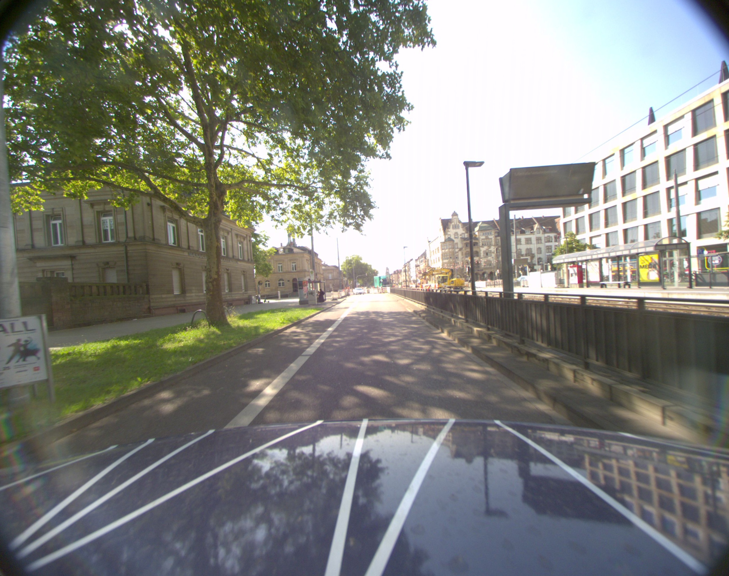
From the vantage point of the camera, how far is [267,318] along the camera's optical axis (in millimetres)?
14580

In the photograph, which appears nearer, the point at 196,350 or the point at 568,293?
the point at 196,350

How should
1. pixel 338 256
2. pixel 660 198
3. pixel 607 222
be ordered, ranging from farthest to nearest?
pixel 338 256
pixel 607 222
pixel 660 198

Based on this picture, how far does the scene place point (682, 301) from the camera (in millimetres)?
11118

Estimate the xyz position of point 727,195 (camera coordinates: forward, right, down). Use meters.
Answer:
(25.56, 36.11, -9.53)

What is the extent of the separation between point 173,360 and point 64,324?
1207 cm

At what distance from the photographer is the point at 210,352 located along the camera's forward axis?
686cm

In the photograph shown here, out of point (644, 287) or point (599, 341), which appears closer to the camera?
point (599, 341)

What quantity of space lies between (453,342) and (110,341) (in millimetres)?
12241

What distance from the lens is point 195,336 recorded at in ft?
29.1

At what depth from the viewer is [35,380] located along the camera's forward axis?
3.32 metres

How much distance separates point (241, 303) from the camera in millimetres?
29434

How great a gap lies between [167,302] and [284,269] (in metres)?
42.3

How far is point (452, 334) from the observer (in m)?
7.60

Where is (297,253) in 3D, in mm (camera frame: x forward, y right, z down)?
(60372, -16200, -8738)

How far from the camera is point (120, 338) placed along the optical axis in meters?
10.0

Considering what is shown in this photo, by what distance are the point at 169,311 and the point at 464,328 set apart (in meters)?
21.1

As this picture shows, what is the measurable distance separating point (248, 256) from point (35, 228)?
16.5m

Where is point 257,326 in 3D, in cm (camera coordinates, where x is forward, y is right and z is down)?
(1134, -480, 156)

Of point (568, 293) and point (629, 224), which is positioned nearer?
point (568, 293)

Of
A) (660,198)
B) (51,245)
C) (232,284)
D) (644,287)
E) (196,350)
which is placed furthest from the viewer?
(660,198)

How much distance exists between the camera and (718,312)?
9301mm

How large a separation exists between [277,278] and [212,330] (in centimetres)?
5270
